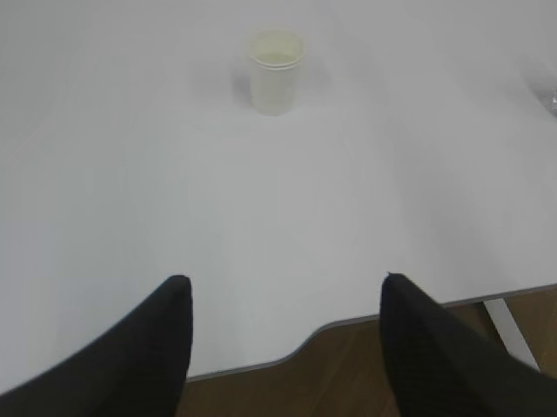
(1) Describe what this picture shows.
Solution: A pale, cup-like object stands on a white table above a brown floor, with two dark gripper fingers at the bottom of the view.
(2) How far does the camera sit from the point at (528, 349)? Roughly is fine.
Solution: ~102 centimetres
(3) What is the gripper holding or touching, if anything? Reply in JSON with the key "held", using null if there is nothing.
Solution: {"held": null}
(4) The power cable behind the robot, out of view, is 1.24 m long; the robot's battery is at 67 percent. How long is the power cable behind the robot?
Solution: The power cable is 1.24 m long.
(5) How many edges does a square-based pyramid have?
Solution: Eight edges
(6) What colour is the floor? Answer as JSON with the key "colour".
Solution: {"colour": "brown"}
